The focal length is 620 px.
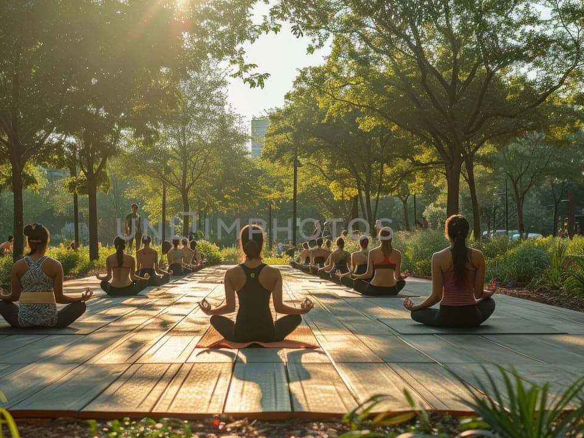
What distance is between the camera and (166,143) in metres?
39.9

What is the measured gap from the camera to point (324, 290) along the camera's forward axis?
15343mm

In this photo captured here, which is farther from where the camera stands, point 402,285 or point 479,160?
point 479,160

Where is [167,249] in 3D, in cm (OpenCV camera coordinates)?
(-548, 132, 2708)

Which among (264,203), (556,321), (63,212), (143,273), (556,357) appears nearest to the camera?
(556,357)

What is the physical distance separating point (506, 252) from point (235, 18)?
416 inches

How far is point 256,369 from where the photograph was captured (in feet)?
17.8

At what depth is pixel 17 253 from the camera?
17509 millimetres

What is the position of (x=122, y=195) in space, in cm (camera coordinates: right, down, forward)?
(-2167, -299, 7839)

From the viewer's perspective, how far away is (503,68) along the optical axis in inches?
891

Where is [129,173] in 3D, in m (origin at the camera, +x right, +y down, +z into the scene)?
(-10.43, -2.92, 39.42)

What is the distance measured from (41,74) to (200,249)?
20372mm

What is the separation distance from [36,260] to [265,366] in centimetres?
379

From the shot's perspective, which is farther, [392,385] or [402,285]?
[402,285]

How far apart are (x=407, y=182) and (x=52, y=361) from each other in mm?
34028

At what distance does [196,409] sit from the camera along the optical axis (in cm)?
402

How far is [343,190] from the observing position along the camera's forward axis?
42233 millimetres

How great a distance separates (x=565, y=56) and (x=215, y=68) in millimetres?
22259

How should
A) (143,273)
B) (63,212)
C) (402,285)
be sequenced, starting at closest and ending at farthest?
(402,285) < (143,273) < (63,212)

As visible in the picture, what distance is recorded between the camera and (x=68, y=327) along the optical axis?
8.25 meters

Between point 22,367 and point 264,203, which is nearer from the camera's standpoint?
point 22,367

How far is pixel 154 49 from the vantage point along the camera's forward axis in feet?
58.4

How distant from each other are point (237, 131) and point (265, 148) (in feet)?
9.50
